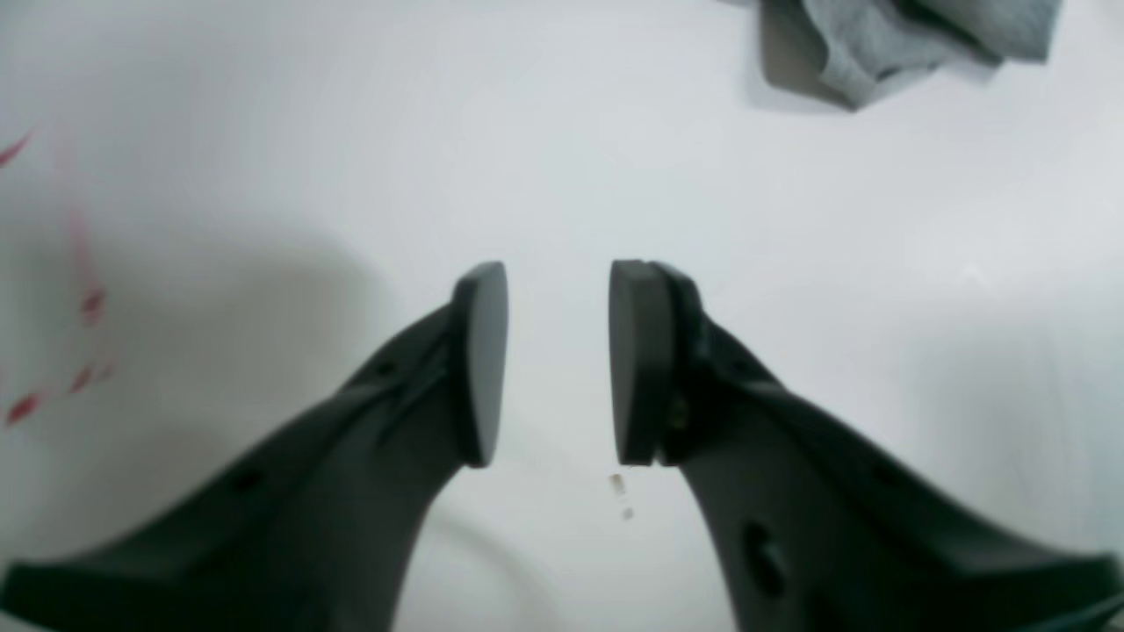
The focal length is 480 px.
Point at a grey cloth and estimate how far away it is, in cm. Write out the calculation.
Pixel: (880, 42)
Endpoints: (810, 53), (1048, 53)
Size in the image = 1048 − 810 = 238 px
Real size ≈ 13.5 cm
Distance from the camera = focal length × real size / size in the image = 480 × 13.5 / 238 = 27.2 cm
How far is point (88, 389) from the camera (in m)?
0.256
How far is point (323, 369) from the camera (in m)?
0.255
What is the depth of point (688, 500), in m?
0.248
